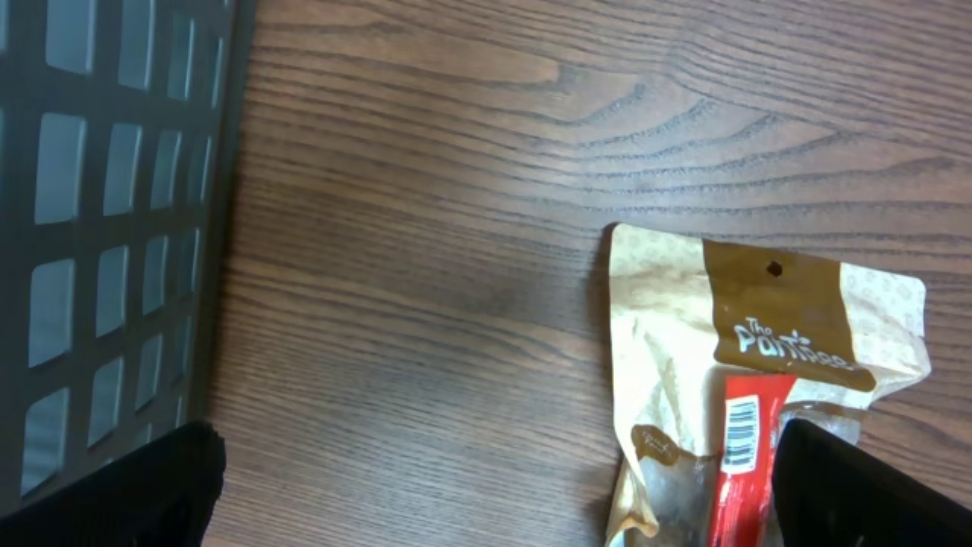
How far should I advance the hand so its fingertips are level with the dark grid-walled basket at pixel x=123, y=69? Reply in plain English. 77 millimeters in the pointing direction.
Tell me the sideways distance I'd have to cover to line up with the white barcode. Reply in plain English. I'd say 49 millimeters to the right.
Could you tell me the side and height adjustment to line the gripper up with the dark grid-walled basket? Reply in plain English. Go 101 millimeters to the left and 64 millimeters up.
What's the left-right separation from the fingertips to the tan snack pouch? Reply in plain English. Looks like 108 millimeters to the right.
Determine if the end effector, advanced 60 millimeters along its pointing direction, would still be short of the tan snack pouch. yes
